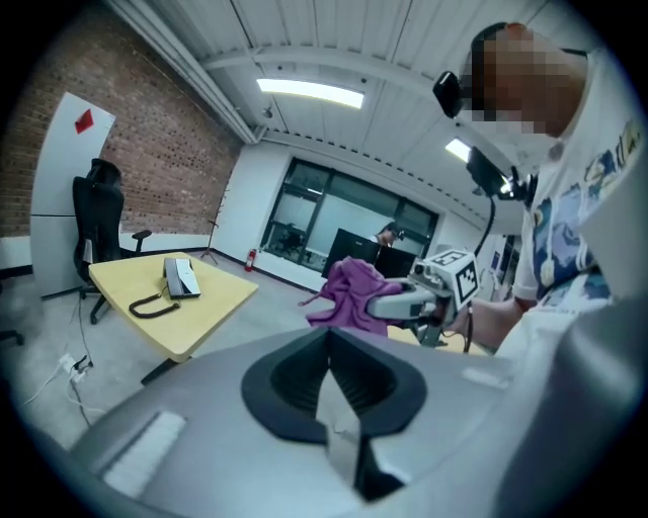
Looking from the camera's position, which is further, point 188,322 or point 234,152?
point 234,152

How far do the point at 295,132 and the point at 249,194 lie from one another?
1.48 m

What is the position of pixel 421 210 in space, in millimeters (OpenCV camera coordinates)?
(2195, -1025, 3010)

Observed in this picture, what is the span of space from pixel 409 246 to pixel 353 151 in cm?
223.1

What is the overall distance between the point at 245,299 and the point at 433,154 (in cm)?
276.0

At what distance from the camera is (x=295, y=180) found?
2987 mm

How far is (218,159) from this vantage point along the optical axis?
2140mm

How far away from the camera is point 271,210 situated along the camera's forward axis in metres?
2.94

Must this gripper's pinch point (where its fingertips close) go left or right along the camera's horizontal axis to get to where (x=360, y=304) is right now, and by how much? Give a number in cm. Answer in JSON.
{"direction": "right", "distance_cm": 4.5}

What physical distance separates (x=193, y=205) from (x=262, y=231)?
4.405ft

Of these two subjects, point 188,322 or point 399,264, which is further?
point 399,264

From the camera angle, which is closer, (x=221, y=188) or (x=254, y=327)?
(x=254, y=327)

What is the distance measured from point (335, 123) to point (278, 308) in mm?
2794

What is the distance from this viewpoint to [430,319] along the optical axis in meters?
0.20

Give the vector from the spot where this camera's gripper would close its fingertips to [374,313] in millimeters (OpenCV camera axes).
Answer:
(63, 26, 91)

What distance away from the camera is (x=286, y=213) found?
3023mm

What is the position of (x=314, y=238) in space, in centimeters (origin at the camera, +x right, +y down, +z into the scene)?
(-18.5, -36.8, 303.5)

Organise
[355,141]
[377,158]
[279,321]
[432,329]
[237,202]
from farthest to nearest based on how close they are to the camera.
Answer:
[237,202] > [377,158] > [355,141] > [279,321] > [432,329]

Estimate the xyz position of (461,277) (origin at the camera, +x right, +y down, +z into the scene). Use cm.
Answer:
(19.8, 3.1, 17.6)

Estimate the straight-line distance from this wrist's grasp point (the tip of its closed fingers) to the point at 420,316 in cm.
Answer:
17.0

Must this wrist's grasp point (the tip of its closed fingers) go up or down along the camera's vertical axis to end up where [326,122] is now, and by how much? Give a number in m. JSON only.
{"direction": "up", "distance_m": 2.097}

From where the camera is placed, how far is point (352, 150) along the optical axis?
2.46 metres

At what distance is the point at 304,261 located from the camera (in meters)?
3.07

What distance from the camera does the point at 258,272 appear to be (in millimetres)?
2844

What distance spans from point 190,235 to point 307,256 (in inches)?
88.23

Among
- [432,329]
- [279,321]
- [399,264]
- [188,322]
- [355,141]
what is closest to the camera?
[432,329]

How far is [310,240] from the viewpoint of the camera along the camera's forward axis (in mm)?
3039
